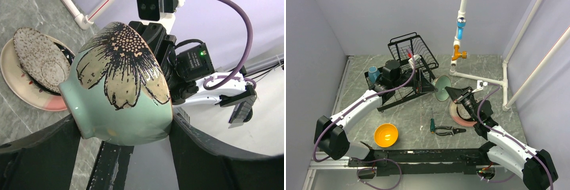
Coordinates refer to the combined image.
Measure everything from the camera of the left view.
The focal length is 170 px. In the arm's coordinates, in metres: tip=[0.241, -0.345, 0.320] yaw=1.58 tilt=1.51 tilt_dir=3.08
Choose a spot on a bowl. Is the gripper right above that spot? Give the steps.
Bowl: at (124, 91)
Going straight down, the gripper lands at: (12, 165)
Error right in the image ≈ -0.030 m (measured in the arm's xy plane; from this camera angle, the point appears right of the landing spot)
Error up in the image ≈ -0.003 m
Image right, in the arm's axes = (cos(yaw), sin(yaw)) = (cos(1.58), sin(1.58)) = (-0.009, 1.000)
Image up, in the arm's axes = (-sin(yaw), cos(yaw)) = (-1.000, -0.009)
Move = error right × image right + error up × image up = -0.030 × (-0.009, 1.000) + (-0.003) × (-1.000, -0.009) = (0.003, -0.030) m
New position = tip + move = (0.241, -0.345) + (0.003, -0.030) = (0.244, -0.375) m
Length of the move = √(0.003² + (-0.030)²) = 0.030 m
Lined up (within 0.02 m)? 0.030 ≥ 0.02, so no
